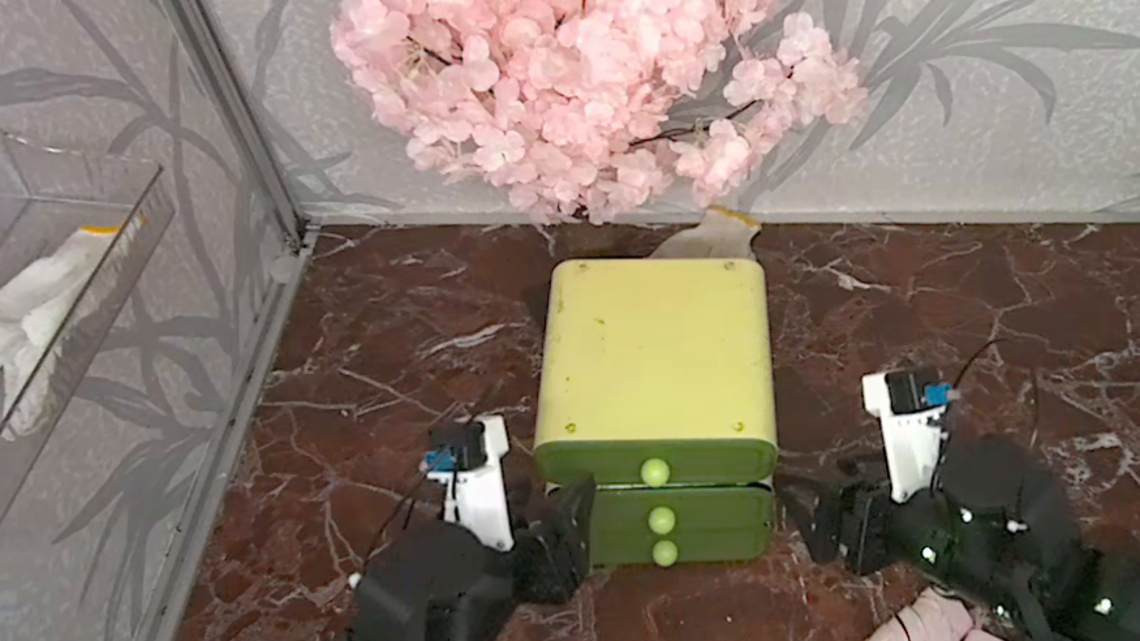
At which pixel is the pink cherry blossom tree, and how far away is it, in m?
(564, 7), 0.748 m
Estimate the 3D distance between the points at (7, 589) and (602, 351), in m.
0.520
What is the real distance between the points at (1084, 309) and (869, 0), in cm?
44.5
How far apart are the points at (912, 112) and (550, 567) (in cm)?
73.7
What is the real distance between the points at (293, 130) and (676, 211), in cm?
48.2
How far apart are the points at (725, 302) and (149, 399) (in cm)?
60.3
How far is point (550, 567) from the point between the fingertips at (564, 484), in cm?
11.0
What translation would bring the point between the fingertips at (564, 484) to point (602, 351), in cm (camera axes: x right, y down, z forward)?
2.3, -10.2, 6.4
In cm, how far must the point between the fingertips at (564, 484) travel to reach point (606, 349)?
12.5
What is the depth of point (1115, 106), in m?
1.153
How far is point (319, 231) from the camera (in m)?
1.240
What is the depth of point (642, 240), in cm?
121.9
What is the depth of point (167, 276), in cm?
101.2
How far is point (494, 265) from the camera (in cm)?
120.6
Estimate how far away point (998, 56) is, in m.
1.098
